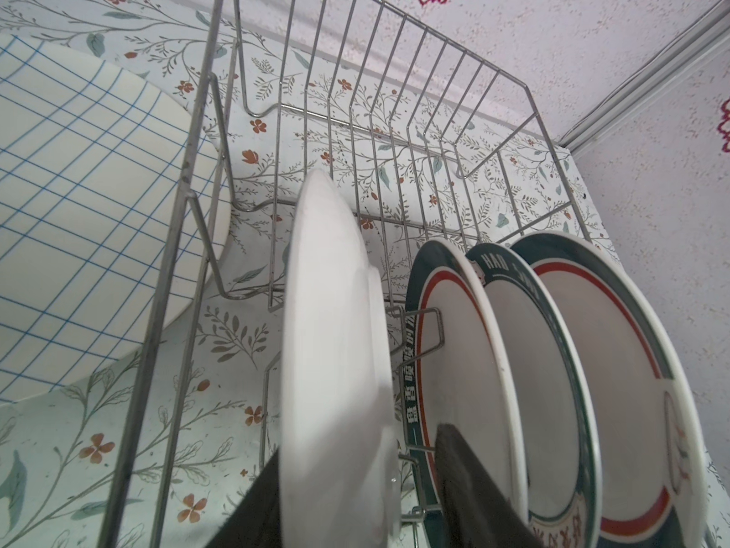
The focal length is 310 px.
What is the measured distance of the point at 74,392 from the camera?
18.6 centimetres

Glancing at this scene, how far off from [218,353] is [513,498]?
0.198 m

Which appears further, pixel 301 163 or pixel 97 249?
pixel 301 163

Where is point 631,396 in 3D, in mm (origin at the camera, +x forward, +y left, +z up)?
(150, -135, -58)

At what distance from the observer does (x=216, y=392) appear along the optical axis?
21.4cm

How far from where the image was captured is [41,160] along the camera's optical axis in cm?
22.1

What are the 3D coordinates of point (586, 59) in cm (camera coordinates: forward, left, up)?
(49.9, -37.9, 34.3)

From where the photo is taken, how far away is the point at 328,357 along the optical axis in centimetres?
7.4

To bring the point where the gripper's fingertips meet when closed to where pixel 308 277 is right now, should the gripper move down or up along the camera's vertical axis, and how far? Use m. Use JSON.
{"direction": "up", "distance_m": 0.048}

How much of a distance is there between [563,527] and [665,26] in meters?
0.698

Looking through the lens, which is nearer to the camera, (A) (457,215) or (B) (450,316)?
(B) (450,316)

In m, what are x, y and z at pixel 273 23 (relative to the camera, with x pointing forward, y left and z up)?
(0.385, 0.115, 0.298)

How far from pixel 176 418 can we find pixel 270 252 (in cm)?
13.0

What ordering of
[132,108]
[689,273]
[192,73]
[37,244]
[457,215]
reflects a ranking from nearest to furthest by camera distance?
[37,244], [132,108], [192,73], [457,215], [689,273]

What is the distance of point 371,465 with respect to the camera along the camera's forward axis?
8.2 centimetres

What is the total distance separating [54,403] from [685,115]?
33.38 inches

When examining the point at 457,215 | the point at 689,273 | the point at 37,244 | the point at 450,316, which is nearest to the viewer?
the point at 450,316

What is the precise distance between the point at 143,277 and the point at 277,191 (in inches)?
4.77

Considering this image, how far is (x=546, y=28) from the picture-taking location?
0.447 metres

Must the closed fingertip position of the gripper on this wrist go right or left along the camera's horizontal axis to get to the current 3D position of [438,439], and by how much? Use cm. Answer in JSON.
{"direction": "right", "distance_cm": 1.9}

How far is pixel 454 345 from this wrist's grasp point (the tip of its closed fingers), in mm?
99

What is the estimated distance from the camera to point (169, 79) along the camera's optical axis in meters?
0.293

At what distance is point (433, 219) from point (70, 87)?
1.137 feet

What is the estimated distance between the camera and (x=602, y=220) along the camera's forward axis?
602 mm

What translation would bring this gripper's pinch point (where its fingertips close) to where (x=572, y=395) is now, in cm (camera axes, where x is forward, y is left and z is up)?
(3.3, -8.6, 0.0)

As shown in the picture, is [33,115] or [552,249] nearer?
[552,249]

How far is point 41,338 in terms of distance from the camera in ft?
0.612
